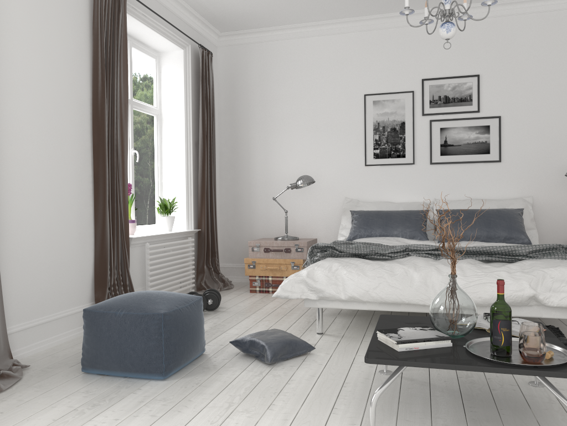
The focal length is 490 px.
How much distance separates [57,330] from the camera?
3360 mm

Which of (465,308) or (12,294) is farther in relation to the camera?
(12,294)

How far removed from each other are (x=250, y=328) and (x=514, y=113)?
11.8 ft

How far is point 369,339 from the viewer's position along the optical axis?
339 centimetres

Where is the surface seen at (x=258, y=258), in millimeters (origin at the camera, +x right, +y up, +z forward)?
(-262, -479, 5213)

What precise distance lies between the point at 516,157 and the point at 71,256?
4400mm

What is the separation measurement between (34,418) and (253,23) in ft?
15.4

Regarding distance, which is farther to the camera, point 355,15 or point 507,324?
point 355,15

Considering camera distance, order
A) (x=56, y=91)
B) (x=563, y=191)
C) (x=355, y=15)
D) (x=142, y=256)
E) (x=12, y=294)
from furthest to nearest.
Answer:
(x=355, y=15) → (x=563, y=191) → (x=142, y=256) → (x=56, y=91) → (x=12, y=294)

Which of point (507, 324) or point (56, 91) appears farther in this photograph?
point (56, 91)

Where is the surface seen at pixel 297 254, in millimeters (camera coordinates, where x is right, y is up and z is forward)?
(147, -434, 5096)

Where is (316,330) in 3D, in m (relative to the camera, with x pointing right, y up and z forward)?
(0.24, -0.87, 3.65)

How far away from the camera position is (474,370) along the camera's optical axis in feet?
6.07

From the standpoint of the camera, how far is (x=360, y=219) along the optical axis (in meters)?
5.05

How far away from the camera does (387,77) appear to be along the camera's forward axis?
552cm

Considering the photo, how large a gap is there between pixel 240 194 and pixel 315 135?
3.81 feet

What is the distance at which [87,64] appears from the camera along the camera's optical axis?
3.69 meters

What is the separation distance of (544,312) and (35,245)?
326 centimetres

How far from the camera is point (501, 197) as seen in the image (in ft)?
17.1

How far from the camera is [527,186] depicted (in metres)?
5.15

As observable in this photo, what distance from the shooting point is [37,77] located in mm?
3212

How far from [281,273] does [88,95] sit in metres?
2.54

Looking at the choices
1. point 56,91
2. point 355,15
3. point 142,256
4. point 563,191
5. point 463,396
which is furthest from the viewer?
point 355,15
